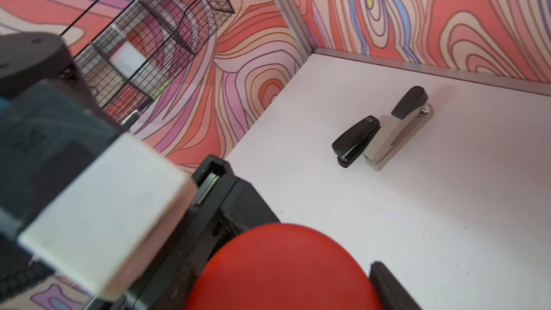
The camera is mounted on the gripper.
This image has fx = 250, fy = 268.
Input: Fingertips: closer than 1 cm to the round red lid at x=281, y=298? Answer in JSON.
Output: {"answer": false}
